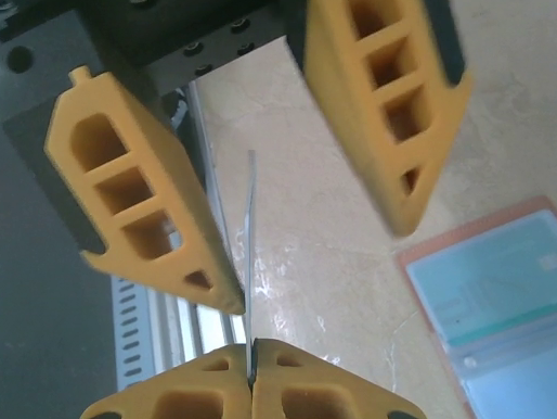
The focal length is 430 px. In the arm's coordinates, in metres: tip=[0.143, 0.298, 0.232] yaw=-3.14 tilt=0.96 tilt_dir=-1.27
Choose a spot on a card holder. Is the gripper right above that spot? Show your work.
Card holder: at (542, 406)
Spot straight below the gripper: (387, 391)
Offset right in the image ≈ 0.083 m
Offset up in the image ≈ -0.008 m
Image right, in the arm's axes = (cos(yaw), sin(yaw)) = (cos(-3.14), sin(-3.14)) = (-1.000, -0.002)
Image up, in the arm's axes = (-sin(yaw), cos(yaw)) = (0.002, -1.000)
Move = offset right × image right + offset up × image up = 0.083 × (-1.000, -0.002) + (-0.008) × (0.002, -1.000) = (-0.083, 0.008) m
Goal = tip + move = (0.143, 0.298) + (-0.083, 0.008) = (0.060, 0.306) m
Distance to move = √((-0.083)² + 0.008²) = 0.083 m
Lined up (within 0.02 m)? 0.083 ≥ 0.02, so no
